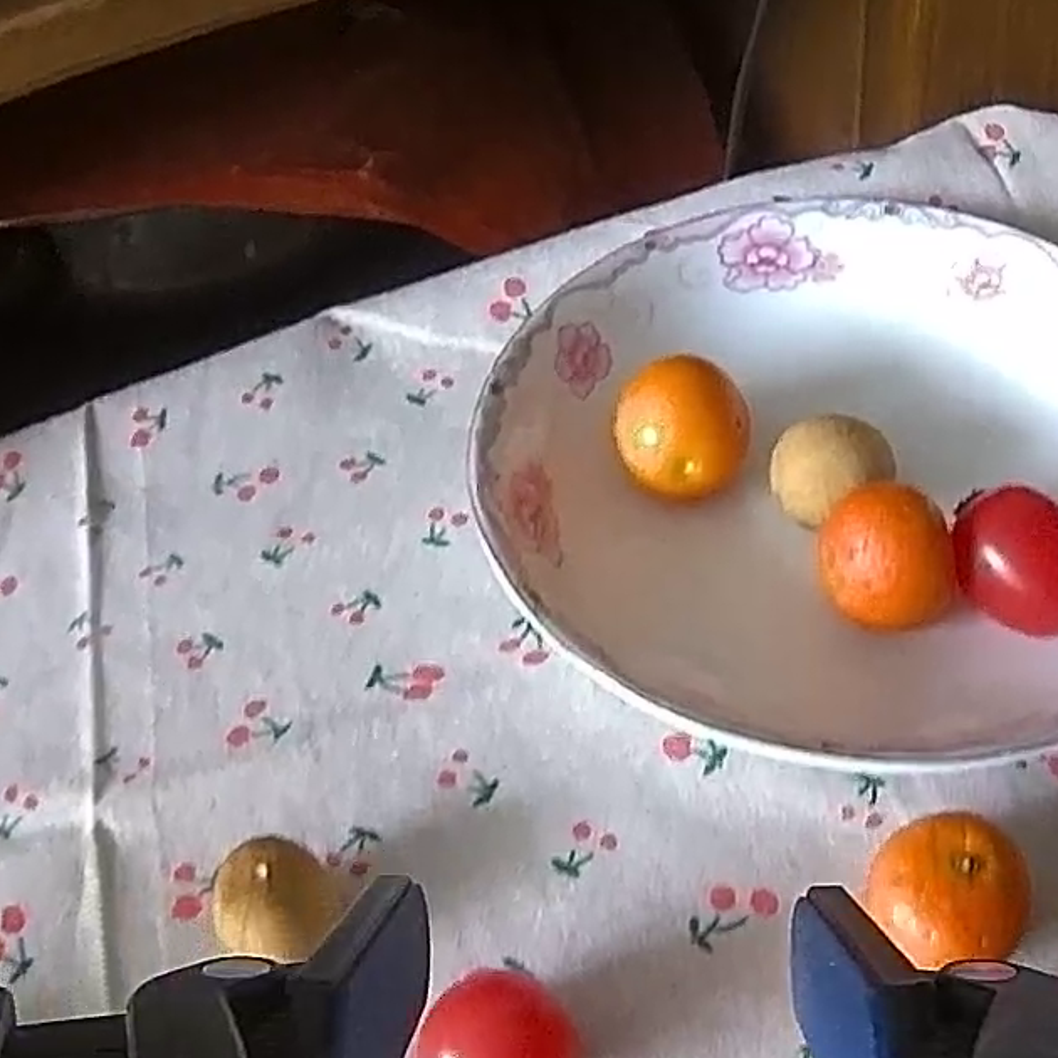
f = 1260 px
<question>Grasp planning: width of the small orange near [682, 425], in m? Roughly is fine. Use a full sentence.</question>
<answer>The width across the small orange near [682, 425] works out to 0.03 meters.</answer>
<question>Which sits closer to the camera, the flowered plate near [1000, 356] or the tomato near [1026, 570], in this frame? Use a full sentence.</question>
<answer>The flowered plate near [1000, 356] and the tomato near [1026, 570] differ in depth, and the closer of them is the tomato.</answer>
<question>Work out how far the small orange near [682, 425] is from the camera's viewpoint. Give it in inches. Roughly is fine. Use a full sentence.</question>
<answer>From where the picture was taken, the small orange near [682, 425] is about 11 inches away.</answer>
